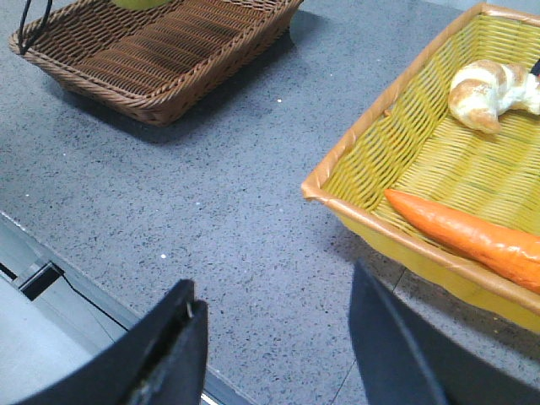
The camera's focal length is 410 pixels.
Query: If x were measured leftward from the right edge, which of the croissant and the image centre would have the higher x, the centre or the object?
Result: the centre
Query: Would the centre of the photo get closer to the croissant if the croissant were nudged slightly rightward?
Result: no
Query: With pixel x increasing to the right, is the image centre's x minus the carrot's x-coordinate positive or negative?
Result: negative
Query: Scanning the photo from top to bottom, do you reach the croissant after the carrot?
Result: no
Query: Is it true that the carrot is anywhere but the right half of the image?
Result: no
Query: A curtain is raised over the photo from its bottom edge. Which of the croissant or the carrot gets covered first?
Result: the carrot
